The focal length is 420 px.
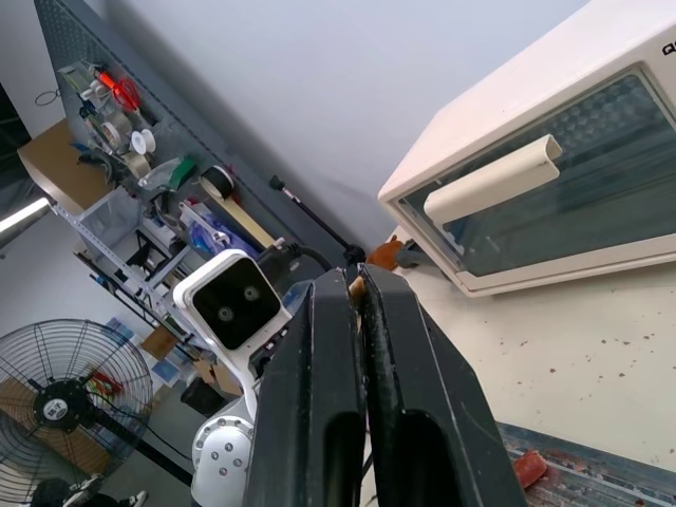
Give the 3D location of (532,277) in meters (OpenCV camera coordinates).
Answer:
(0.205, 0.025, 0.419)

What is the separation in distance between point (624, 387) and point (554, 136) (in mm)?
196

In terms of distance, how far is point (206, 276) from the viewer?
23.8 centimetres

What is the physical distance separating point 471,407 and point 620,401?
12.31 inches

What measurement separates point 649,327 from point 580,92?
0.192 metres

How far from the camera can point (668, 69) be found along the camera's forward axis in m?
0.249

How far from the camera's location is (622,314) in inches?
13.86

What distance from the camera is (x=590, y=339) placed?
14.09 inches

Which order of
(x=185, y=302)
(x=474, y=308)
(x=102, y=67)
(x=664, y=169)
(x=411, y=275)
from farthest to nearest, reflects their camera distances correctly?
(x=102, y=67)
(x=411, y=275)
(x=474, y=308)
(x=664, y=169)
(x=185, y=302)

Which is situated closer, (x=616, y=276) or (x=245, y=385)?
(x=245, y=385)

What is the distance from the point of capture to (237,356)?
24.1cm

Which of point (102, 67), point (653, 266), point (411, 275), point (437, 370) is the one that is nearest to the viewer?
point (437, 370)

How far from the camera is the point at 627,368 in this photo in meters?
0.313

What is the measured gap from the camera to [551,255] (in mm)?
397

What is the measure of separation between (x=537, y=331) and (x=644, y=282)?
0.103 metres

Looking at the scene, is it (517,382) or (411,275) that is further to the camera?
(411,275)

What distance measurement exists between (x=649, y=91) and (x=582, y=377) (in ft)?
0.712

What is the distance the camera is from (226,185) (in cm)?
133.5

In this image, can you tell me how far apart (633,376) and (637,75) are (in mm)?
211

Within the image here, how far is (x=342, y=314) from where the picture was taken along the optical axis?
0.074m

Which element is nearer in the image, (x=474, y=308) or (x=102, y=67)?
(x=474, y=308)

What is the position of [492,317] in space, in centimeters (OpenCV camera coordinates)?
(19.3, 7.7, 49.3)

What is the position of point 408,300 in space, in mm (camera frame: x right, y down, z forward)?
(15, 9, 79)
